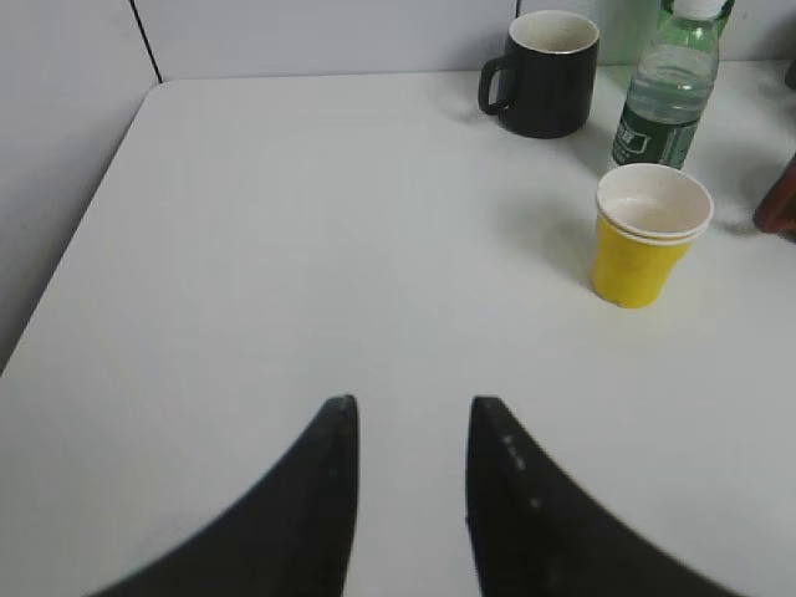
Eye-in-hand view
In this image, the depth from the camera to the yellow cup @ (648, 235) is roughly 38.3cm.
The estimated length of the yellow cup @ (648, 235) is 9.8cm.
